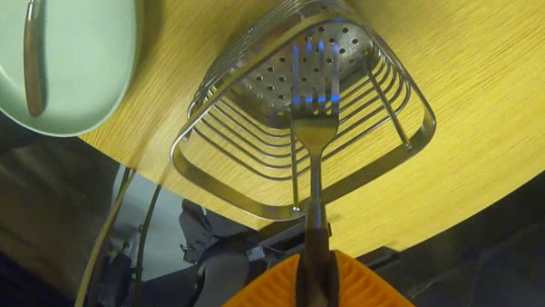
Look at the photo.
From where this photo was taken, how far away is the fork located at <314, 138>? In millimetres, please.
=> 155 millimeters
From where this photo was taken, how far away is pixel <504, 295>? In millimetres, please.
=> 441 millimeters
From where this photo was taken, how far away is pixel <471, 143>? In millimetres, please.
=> 231 millimeters
